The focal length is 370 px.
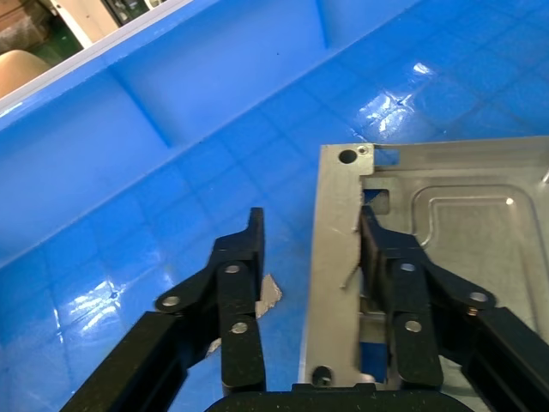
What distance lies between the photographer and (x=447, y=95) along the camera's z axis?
0.274 metres

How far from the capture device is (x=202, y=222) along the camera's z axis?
10.72 inches

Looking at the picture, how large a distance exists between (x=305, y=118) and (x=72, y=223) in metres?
0.211

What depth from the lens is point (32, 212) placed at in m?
0.289

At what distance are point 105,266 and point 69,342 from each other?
0.055 metres

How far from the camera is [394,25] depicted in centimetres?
34.1

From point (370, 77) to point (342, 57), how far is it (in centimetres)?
4.1

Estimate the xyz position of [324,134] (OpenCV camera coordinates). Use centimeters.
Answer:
(3.9, -5.5, 28.7)

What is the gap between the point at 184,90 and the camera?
285mm

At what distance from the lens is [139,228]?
0.945ft

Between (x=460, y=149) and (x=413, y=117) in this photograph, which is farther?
(x=413, y=117)

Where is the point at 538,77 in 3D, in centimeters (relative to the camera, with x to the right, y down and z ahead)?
(18.7, -9.1, 25.8)

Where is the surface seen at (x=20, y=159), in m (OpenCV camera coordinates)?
(-0.174, -0.032, 0.259)

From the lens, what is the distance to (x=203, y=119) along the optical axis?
310mm

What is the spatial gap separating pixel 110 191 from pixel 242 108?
130mm

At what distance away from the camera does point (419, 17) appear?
33.7cm

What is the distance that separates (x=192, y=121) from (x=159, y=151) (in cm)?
3.7

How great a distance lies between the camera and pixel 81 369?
0.770 ft

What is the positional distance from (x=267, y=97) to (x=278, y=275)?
16.8 centimetres

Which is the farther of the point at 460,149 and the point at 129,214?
the point at 129,214
